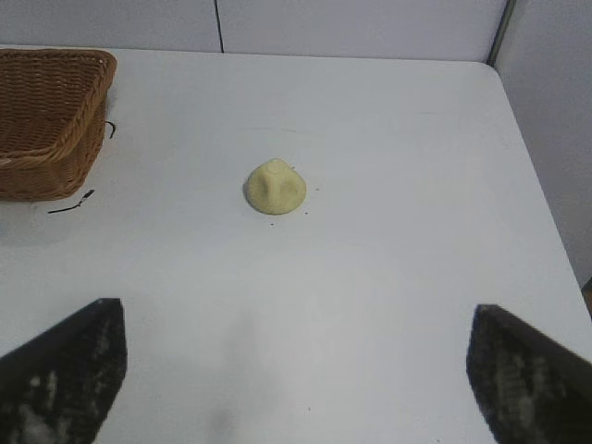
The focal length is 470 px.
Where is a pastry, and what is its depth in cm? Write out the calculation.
Location: (276, 185)
Edges: (254, 169), (294, 209)
Apparent span = √((294 - 254)² + (209 - 169)²) = 57 px
Real span ≈ 5.8 cm
Distance = focal length × real span / apparent span = 470 × 5.8 / 57 = 47.8 cm
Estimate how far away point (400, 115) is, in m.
0.580
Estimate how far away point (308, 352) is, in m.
0.378
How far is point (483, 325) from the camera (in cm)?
11.4
